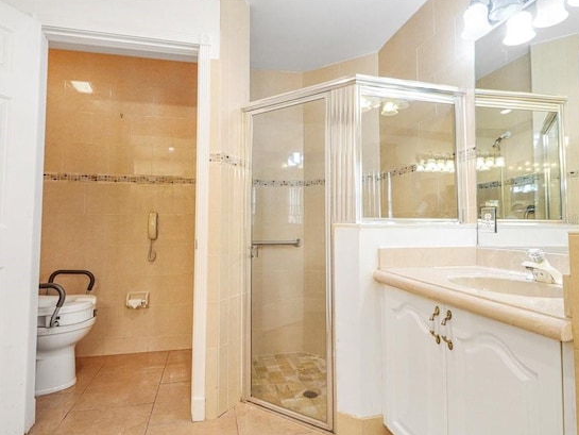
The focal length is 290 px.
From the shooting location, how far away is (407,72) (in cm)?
211

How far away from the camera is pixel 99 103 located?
7.82ft

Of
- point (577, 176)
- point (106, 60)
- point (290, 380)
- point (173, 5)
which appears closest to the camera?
point (577, 176)

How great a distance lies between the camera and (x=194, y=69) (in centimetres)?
265

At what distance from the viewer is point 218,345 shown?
1.61m

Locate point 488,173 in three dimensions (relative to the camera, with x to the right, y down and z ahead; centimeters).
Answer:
(98, -22, 152)

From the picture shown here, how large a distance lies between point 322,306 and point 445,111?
4.39 feet

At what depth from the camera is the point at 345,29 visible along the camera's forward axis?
7.23 feet

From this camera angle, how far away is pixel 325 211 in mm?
1716

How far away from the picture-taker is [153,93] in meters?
2.51

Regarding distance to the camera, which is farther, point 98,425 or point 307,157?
point 307,157

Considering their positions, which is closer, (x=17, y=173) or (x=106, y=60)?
(x=17, y=173)

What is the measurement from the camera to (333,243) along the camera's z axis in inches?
62.4

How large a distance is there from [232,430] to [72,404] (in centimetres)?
99

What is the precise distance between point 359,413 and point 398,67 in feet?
7.29

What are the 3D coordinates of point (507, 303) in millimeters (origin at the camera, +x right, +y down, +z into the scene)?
(566, 225, 802)

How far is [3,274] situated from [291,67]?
2.55m

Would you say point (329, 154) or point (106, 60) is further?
point (106, 60)

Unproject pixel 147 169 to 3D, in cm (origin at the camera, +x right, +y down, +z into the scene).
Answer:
(-125, -42, 247)

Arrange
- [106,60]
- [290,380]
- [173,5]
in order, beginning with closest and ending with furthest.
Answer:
[173,5], [290,380], [106,60]

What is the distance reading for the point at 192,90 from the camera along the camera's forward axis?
261 cm

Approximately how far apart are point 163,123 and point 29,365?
1947 mm

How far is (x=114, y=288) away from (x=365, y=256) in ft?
6.92
